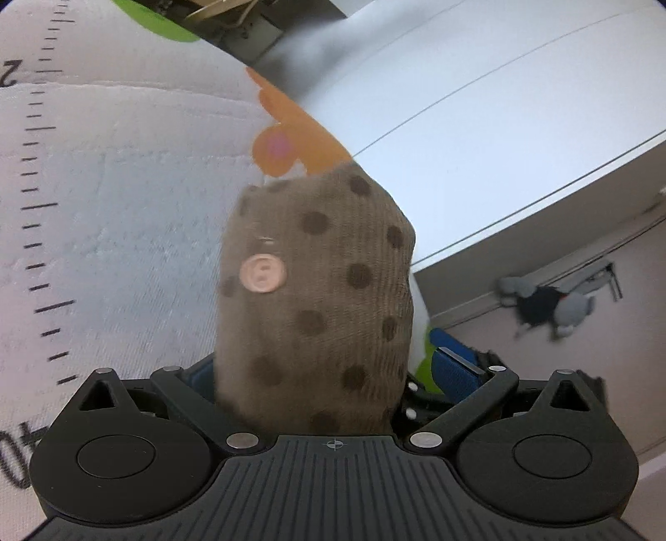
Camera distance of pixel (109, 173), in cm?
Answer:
around 12.7 centimetres
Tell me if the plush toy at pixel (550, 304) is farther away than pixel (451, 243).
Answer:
yep
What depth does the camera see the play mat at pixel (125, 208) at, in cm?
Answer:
around 13.1 centimetres
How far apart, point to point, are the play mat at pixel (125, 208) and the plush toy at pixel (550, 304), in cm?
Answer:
around 108.7 centimetres
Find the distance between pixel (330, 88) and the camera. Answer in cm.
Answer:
around 100.9 centimetres
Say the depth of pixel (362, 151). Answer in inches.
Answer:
around 33.7 inches
